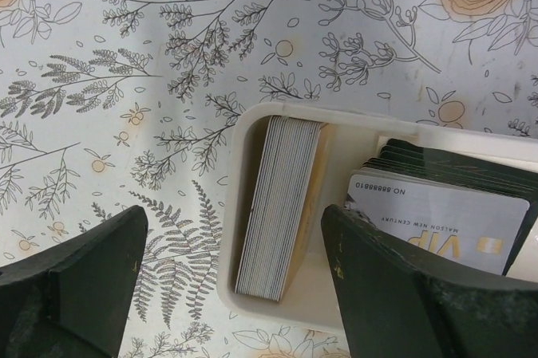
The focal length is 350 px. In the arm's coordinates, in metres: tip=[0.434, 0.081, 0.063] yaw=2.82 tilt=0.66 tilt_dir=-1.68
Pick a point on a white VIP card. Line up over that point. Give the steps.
White VIP card: at (456, 222)
Where the gripper would land: (234, 211)
Error right in the picture ~ 0.109 m
Error up in the picture ~ -0.014 m
Picture right, in the arm's axes = (cos(yaw), sin(yaw)) = (cos(2.82), sin(2.82)) = (-0.949, 0.316)
Picture up, in the arm's axes = (-sin(yaw), cos(yaw)) = (-0.316, -0.949)
Move = error right * picture right + error up * picture up = 0.109 * (-0.949, 0.316) + (-0.014) * (-0.316, -0.949) = (-0.099, 0.048) m
New position = tip + move = (0.434, 0.081) + (-0.099, 0.048) = (0.335, 0.129) m
Length of the move = sqrt((-0.099)**2 + 0.048**2) = 0.110 m
Lined up before moving (within 0.02 m)? 0.110 >= 0.02, so no
